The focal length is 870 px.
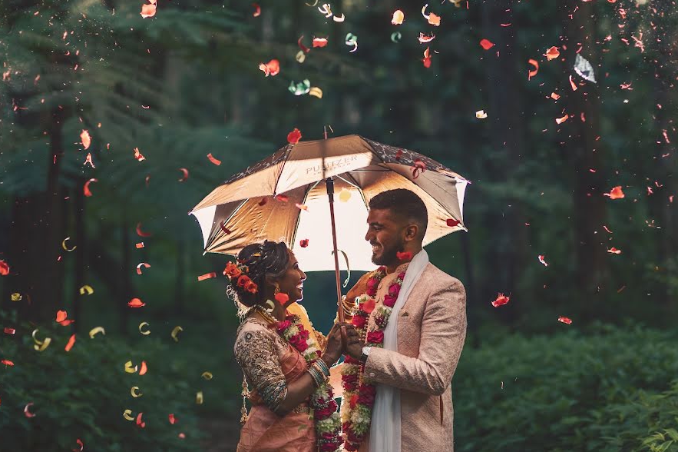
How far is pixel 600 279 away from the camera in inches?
525

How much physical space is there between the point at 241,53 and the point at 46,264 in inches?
149

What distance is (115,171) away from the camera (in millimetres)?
12832

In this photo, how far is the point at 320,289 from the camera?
3513 cm

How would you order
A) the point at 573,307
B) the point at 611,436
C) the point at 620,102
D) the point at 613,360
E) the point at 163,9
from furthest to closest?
the point at 620,102 → the point at 573,307 → the point at 163,9 → the point at 613,360 → the point at 611,436

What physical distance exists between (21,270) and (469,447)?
18.0ft

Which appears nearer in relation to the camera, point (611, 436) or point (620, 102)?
point (611, 436)

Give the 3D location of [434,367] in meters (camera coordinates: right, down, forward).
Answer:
(0.52, 0.77, 4.74)

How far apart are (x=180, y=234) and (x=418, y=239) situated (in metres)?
10.9

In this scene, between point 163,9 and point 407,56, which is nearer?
point 163,9

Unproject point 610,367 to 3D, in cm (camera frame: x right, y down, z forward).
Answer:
(274, 143, 881)

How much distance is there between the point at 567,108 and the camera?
13.6 meters

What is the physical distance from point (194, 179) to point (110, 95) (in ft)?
8.09

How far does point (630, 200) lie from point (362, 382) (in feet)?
33.0

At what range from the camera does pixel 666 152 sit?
1132 cm

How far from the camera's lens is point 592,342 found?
1074 cm

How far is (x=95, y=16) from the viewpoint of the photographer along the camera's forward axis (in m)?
8.89

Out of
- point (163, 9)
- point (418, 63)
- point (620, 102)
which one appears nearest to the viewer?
point (163, 9)

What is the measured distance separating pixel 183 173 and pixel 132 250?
12.1 m

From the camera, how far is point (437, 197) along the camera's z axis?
219 inches

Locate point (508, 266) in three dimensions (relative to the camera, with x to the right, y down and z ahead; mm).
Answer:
(2888, 686, 14838)

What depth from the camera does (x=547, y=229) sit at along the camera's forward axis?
1601 centimetres

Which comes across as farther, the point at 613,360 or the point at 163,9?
the point at 163,9
